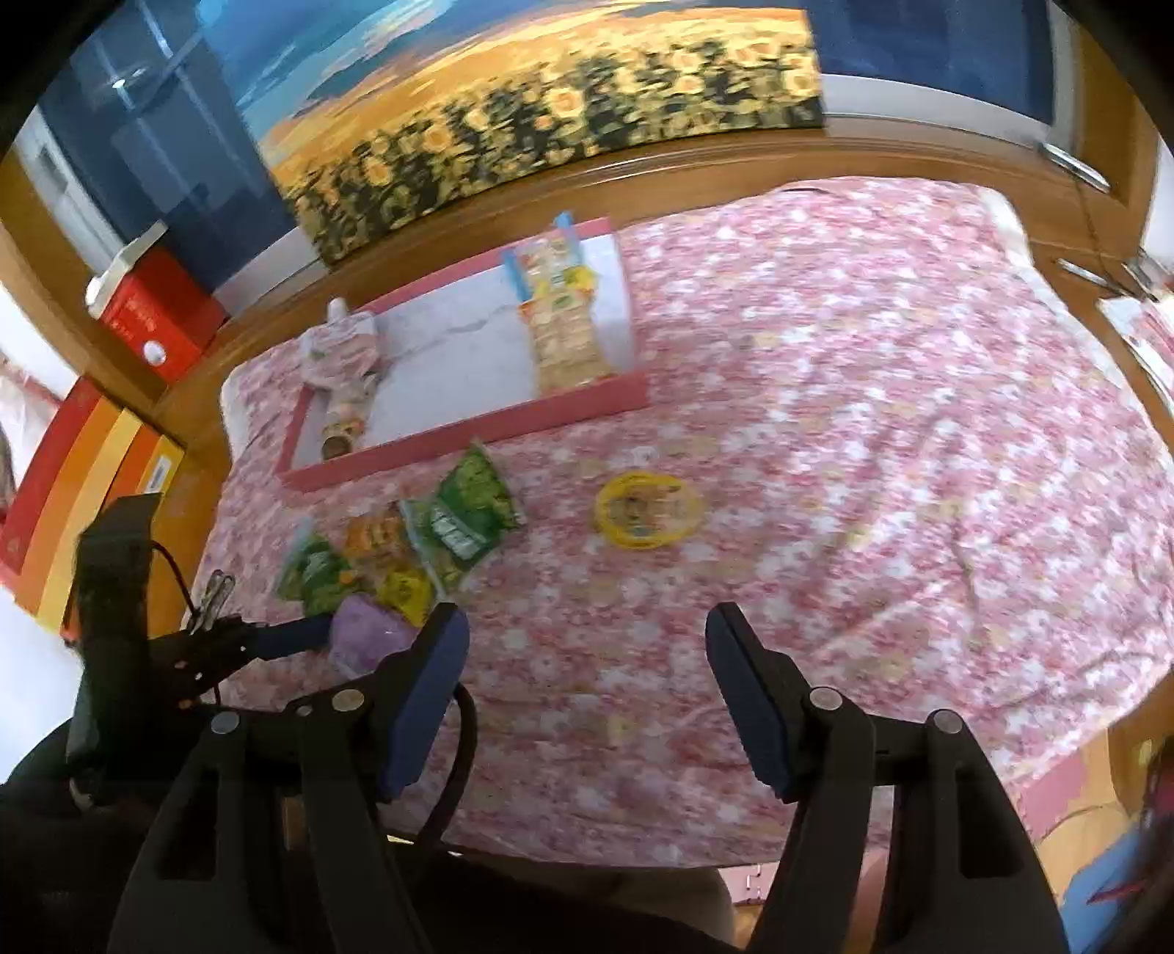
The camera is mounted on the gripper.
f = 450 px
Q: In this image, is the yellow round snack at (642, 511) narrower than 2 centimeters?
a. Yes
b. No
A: b
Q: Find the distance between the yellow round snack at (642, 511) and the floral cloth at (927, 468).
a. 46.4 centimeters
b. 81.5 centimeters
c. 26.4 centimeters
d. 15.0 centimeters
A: d
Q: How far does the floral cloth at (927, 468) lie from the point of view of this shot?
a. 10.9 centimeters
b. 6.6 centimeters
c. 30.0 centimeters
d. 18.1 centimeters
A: d
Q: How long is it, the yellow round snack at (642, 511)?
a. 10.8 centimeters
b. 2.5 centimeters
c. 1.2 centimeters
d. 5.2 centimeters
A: d
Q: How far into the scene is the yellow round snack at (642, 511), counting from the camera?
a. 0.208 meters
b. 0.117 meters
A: a
